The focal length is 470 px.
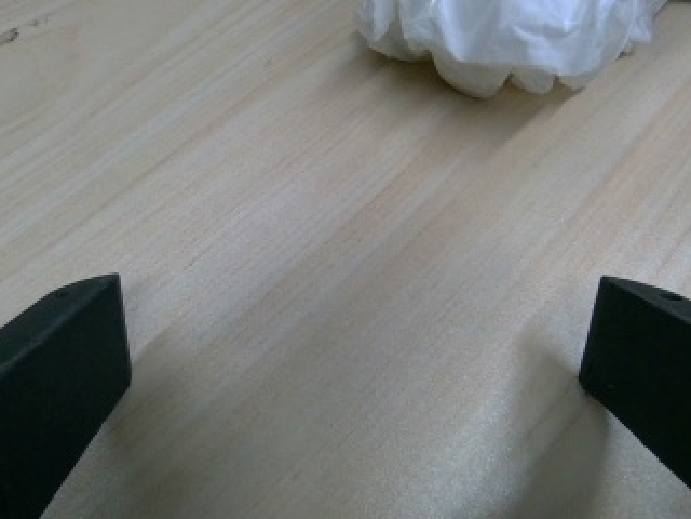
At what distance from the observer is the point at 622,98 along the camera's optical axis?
139 mm

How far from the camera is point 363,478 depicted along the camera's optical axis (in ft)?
0.294

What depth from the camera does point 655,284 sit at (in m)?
0.113

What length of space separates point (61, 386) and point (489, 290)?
8.6cm

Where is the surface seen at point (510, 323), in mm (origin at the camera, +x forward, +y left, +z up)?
(106, -36, -14)

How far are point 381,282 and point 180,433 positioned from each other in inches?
2.09

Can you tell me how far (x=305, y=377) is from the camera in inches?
3.83

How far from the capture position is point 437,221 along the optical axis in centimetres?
11.6

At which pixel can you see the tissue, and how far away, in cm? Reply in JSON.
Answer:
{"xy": [504, 37], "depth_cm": 10.0}

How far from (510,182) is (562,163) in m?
0.016

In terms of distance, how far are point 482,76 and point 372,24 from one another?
31 mm

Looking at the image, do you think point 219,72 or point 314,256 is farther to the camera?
point 219,72

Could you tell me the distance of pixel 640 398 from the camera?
0.078 m

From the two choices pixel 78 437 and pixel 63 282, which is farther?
pixel 63 282

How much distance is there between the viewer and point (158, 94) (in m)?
0.130

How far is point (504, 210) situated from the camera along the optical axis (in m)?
0.119

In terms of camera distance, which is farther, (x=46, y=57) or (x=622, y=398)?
(x=46, y=57)

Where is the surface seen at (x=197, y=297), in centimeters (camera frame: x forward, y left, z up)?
(10.4, 3.3, -0.9)
